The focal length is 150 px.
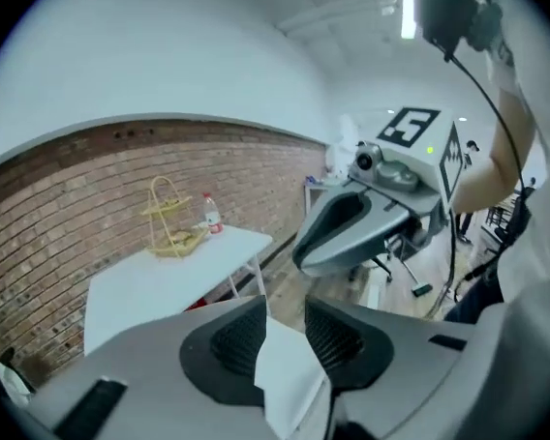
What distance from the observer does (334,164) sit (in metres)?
2.801

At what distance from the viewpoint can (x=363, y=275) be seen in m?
1.294

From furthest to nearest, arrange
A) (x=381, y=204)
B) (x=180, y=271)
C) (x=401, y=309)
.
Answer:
(x=401, y=309), (x=180, y=271), (x=381, y=204)

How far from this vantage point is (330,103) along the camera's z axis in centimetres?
233.8

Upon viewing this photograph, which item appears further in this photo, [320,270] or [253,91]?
[253,91]

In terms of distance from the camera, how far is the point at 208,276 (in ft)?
1.527

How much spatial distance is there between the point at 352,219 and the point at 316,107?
2589 millimetres

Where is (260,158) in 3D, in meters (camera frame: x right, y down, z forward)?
(-0.140, -0.603, 1.371)

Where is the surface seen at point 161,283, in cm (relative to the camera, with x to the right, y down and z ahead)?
(-41.0, 22.4, 43.0)

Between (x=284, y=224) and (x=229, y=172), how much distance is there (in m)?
0.980

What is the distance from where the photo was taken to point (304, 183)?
2.178 metres

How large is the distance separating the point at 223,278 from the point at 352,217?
462 millimetres

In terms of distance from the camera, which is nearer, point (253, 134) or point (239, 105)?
point (239, 105)

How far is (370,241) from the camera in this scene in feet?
0.318

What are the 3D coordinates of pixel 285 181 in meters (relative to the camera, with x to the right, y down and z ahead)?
(0.122, -0.474, 1.759)

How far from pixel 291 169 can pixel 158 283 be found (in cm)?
178.7

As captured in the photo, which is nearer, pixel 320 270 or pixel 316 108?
pixel 320 270

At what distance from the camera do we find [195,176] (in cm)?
90.1

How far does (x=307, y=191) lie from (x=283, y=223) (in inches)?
27.94

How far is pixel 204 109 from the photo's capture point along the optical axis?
731 millimetres

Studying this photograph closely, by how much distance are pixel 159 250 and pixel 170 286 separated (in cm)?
21.6

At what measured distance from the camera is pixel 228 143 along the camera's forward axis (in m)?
1.057

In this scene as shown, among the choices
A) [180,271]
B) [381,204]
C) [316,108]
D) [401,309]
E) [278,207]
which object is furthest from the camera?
[316,108]
